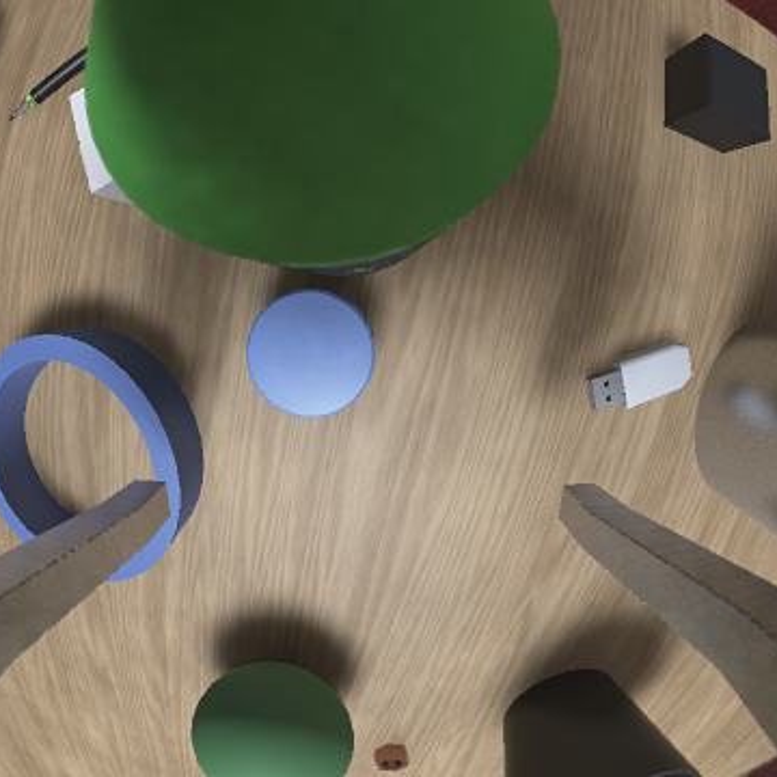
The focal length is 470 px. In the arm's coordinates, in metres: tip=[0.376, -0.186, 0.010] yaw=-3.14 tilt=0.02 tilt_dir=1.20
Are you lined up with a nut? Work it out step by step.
Nut: pixel (391, 752)
Spot straight below the gripper: (365, 444)
Offset right in the picture: about 0.015 m
Offset up in the picture: about -0.170 m
Picture right, in the arm's axes = (cos(yaw), sin(yaw)) = (cos(-3.14), sin(-3.14)) = (-1.000, -0.002)
Picture up, in the arm's axes = (-sin(yaw), cos(yaw)) = (0.002, -1.000)
Move = offset right * picture right + offset up * picture up = 0.015 * (-1.000, -0.002) + (-0.170) * (0.002, -1.000) = (-0.015, 0.170) m
Target = tip + move = (0.376, -0.186) + (-0.015, 0.170) = (0.361, -0.016) m
Distance to move = sqrt((-0.015)^2 + 0.170^2) = 0.171 m
Lined up (within 0.02 m)? 0.171 >= 0.02, so no
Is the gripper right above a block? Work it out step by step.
Block: pixel (717, 96)
Spot straight below the gripper: (365, 444)
Offset right in the picture: about 0.113 m
Offset up in the picture: about 0.125 m
Picture right, in the arm's axes = (cos(yaw), sin(yaw)) = (cos(-3.14), sin(-3.14)) = (-1.000, -0.002)
Picture up, in the arm's axes = (-sin(yaw), cos(yaw)) = (0.002, -1.000)
Move = offset right * picture right + offset up * picture up = 0.113 * (-1.000, -0.002) + 0.125 * (0.002, -1.000) = (-0.113, -0.125) m
Target = tip + move = (0.376, -0.186) + (-0.113, -0.125) = (0.263, -0.311) m
Distance to move = sqrt((-0.113)^2 + (-0.125)^2) = 0.169 m
Lined up (within 0.02 m)? 0.169 >= 0.02, so no
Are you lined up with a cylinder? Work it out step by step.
Cylinder: pixel (311, 352)
Spot straight below the gripper: (365, 444)
Offset right in the picture: about -0.015 m
Offset up in the picture: about 0.034 m
Picture right, in the arm's axes = (cos(yaw), sin(yaw)) = (cos(-3.14), sin(-3.14)) = (-1.000, -0.002)
Picture up, in the arm's axes = (-sin(yaw), cos(yaw)) = (0.002, -1.000)
Move = offset right * picture right + offset up * picture up = -0.015 * (-1.000, -0.002) + 0.034 * (0.002, -1.000) = (0.015, -0.034) m
Target = tip + move = (0.376, -0.186) + (0.015, -0.034) = (0.391, -0.220) m
Distance to move = sqrt(0.015^2 + (-0.034)^2) = 0.037 m
Lined up (within 0.02 m)? 0.037 >= 0.02, so no
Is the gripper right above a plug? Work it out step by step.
Plug: pixel (639, 376)
Spot straight below the gripper: (365, 444)
Offset right in the picture: about 0.096 m
Offset up in the picture: about 0.027 m
Picture right, in the arm's axes = (cos(yaw), sin(yaw)) = (cos(-3.14), sin(-3.14)) = (-1.000, -0.002)
Picture up, in the arm's axes = (-sin(yaw), cos(yaw)) = (0.002, -1.000)
Move = offset right * picture right + offset up * picture up = 0.096 * (-1.000, -0.002) + 0.027 * (0.002, -1.000) = (-0.096, -0.027) m
Target = tip + move = (0.376, -0.186) + (-0.096, -0.027) = (0.280, -0.213) m
Distance to move = sqrt((-0.096)^2 + (-0.027)^2) = 0.100 m
Lined up (within 0.02 m)? 0.100 >= 0.02, so no
